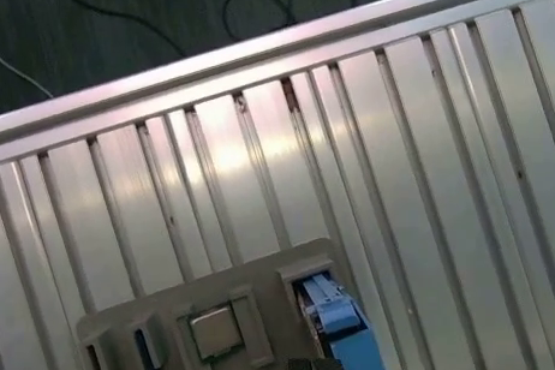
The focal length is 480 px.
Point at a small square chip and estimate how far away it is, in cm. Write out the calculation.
Location: (214, 330)
Endpoints: (209, 311), (223, 354)
Apparent size = √((223 - 209)² + (354 - 311)²) = 45 px
True size ≈ 3.3 cm
Depth = focal length × true size / apparent size = 480 × 3.3 / 45 = 35.2 cm
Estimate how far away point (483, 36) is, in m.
0.389
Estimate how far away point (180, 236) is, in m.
0.375
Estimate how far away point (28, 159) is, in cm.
36.9
